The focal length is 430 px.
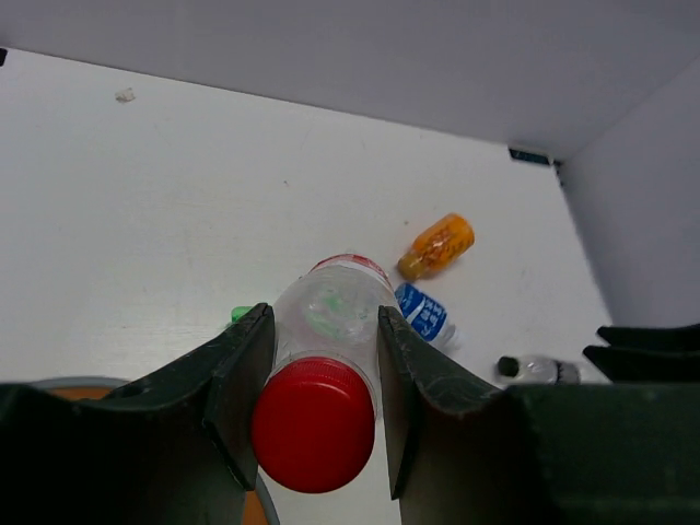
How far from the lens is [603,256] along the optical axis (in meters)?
0.855

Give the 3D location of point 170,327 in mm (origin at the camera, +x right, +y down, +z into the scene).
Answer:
(-209, 74, 520)

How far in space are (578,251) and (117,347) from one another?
0.805m

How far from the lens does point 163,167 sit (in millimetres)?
604

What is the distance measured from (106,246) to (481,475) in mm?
578

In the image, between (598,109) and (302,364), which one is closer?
(302,364)

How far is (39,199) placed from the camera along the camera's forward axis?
0.530 metres

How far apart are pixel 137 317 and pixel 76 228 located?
0.141m

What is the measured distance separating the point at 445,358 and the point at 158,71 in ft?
2.345

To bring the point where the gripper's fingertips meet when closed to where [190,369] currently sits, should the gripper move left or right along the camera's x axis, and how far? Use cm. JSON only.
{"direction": "left", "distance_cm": 2.6}

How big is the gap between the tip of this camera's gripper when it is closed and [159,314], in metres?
0.433

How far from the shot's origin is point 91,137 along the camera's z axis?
0.587m

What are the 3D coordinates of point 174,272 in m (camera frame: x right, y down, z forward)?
(-0.215, 0.008, 0.550)

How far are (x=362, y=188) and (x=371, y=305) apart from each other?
0.562 metres

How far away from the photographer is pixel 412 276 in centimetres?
64.4

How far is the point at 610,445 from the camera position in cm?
3.1

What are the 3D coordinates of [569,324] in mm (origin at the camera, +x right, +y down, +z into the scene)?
(397, 101, 744)

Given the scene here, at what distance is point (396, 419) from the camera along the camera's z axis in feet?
0.317

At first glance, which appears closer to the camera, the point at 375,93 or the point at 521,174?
the point at 375,93

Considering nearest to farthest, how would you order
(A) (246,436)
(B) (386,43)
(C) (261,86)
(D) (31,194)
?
(A) (246,436) < (D) (31,194) < (B) (386,43) < (C) (261,86)

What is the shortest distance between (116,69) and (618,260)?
0.941 meters

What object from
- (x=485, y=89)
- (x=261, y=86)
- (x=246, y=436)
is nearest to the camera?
(x=246, y=436)

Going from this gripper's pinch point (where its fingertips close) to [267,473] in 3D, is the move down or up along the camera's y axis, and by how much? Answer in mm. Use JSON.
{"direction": "down", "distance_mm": 34}

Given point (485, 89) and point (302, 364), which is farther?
point (485, 89)

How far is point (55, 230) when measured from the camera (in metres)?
0.521

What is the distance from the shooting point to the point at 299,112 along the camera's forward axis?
0.731 m

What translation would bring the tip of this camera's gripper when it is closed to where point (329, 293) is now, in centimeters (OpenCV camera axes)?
(0.1, -0.6, 2.0)
